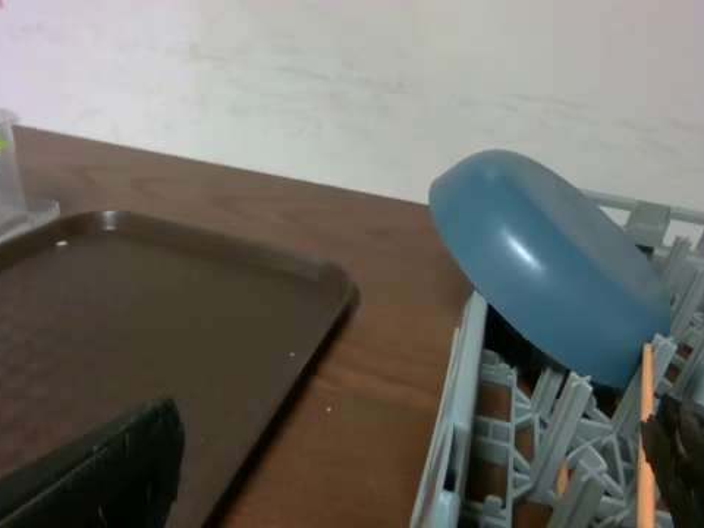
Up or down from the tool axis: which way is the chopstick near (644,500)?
down
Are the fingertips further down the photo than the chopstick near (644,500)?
no
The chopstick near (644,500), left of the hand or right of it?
right
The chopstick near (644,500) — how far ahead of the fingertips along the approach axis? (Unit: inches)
about 3.1 in
